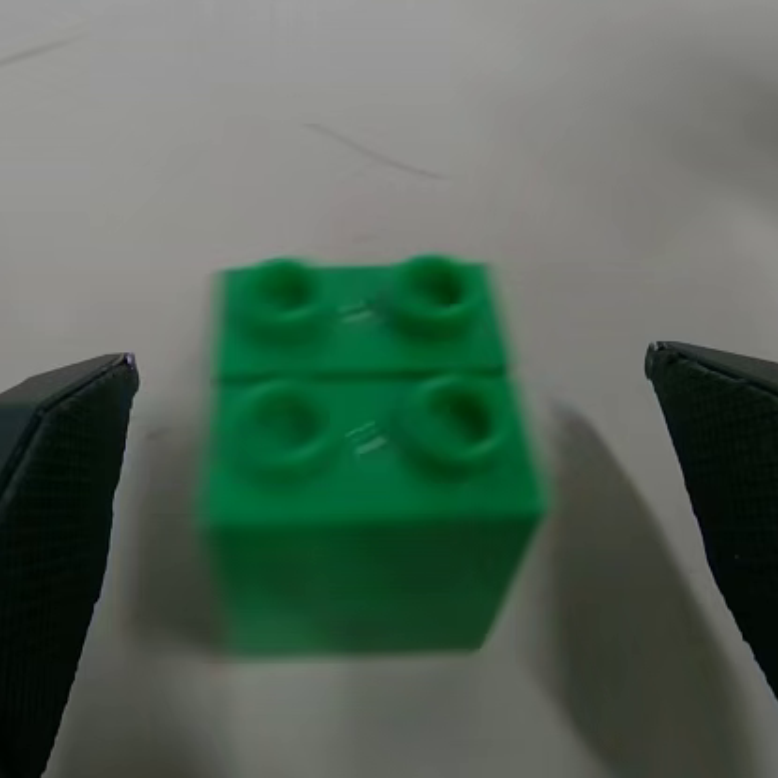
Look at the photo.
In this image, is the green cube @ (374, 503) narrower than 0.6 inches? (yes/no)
No
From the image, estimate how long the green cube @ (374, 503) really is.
1.9 inches
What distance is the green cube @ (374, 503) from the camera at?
2.9 inches
